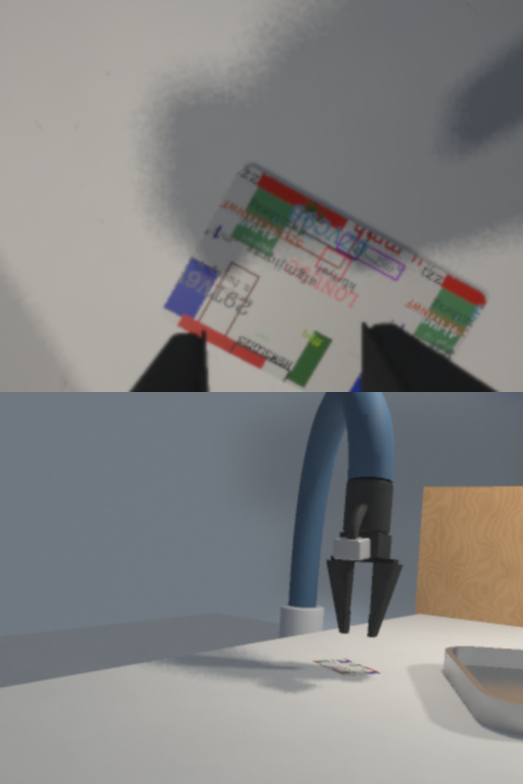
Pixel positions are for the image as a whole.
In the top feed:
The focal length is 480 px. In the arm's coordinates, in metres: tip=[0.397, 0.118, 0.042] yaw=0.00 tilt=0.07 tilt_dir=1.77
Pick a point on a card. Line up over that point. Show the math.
Card: pixel (309, 292)
Going straight down, the gripper lands at: (266, 286)
Offset right in the image ≈ 0.013 m
Offset up in the image ≈ -0.002 m
Image right, in the arm's axes = (cos(yaw), sin(yaw)) = (cos(0.00), sin(0.00)) = (1.000, 0.000)
Image up, in the arm's axes = (-sin(yaw), cos(yaw)) = (0.000, 1.000)
Move = offset right × image right + offset up × image up = 0.013 × (1.000, 0.000) + (-0.002) × (0.000, 1.000) = (0.013, -0.002) m
Target = tip + move = (0.397, 0.118) + (0.013, -0.002) = (0.410, 0.116) m
Distance to move = √(0.013² + (-0.002)²) = 0.013 m
Already lined up (within 0.02 m)? 0.013 < 0.02, so yes
